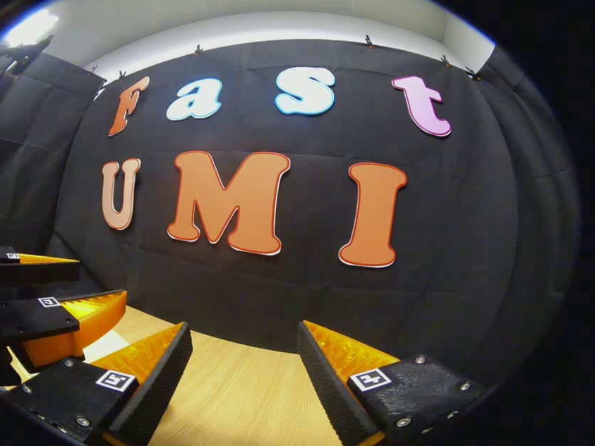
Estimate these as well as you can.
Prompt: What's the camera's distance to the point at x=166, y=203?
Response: 24.7 in

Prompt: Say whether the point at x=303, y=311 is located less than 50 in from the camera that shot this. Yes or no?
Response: yes

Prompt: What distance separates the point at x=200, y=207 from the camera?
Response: 24.0 in

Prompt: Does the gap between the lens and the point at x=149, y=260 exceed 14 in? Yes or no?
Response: yes

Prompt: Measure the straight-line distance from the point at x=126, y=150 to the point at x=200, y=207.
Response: 18.4 in

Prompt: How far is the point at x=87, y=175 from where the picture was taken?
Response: 26.6 in

